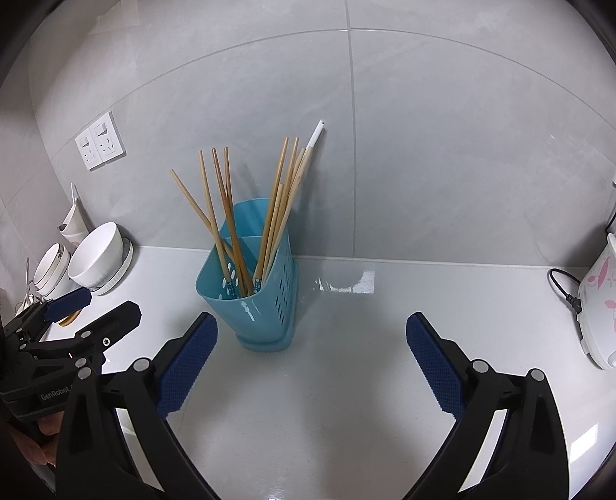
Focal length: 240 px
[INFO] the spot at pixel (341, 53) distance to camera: 7.0 inches
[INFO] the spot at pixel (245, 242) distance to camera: 10.6 inches
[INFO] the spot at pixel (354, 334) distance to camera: 11.9 inches
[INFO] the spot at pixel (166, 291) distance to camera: 14.9 inches
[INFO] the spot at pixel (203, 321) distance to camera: 3.6 inches
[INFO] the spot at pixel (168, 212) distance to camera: 15.0 inches
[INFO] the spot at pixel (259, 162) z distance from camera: 11.4 inches
